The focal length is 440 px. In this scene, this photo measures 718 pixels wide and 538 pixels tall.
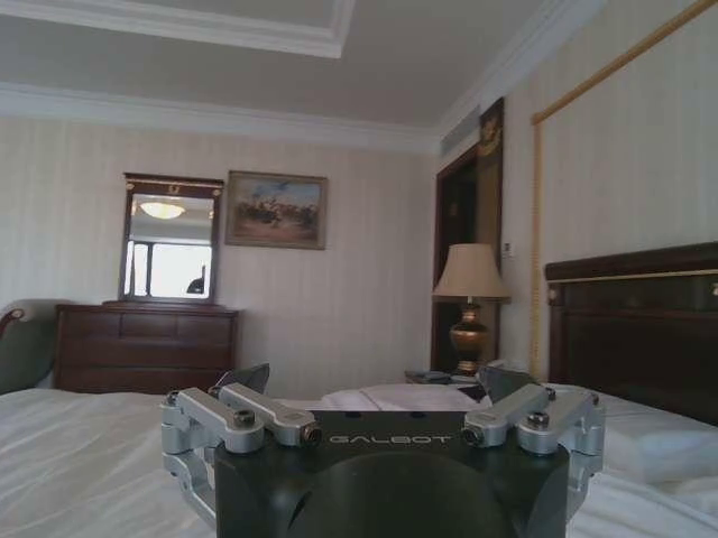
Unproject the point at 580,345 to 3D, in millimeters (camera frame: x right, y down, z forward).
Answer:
(914, 295, 1761)

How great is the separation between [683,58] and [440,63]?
152.9cm

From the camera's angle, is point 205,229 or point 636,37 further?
point 205,229

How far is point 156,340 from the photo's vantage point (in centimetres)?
287.9

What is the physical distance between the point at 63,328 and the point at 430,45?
9.422ft

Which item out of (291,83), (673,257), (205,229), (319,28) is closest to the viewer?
(673,257)

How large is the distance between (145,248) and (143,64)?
1285mm

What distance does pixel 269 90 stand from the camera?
3.136 metres

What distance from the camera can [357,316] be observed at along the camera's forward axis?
3.575 m

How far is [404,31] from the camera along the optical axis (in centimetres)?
242.2

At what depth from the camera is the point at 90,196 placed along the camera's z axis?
3288mm

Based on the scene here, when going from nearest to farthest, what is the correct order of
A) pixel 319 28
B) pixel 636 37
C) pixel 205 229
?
1. pixel 636 37
2. pixel 319 28
3. pixel 205 229

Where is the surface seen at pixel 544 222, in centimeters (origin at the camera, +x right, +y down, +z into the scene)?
(92.5, -24.4, 212.4)

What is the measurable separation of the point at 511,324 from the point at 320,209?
5.973 feet

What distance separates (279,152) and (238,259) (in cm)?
92.5

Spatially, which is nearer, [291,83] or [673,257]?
[673,257]

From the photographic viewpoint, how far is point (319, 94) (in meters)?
3.174

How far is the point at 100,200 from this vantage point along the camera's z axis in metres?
3.299

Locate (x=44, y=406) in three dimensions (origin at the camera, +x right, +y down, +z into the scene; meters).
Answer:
(-0.927, 0.401, 1.305)

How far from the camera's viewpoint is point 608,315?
5.321ft

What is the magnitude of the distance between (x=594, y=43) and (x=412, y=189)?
195.6cm

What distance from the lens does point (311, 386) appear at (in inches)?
137.13
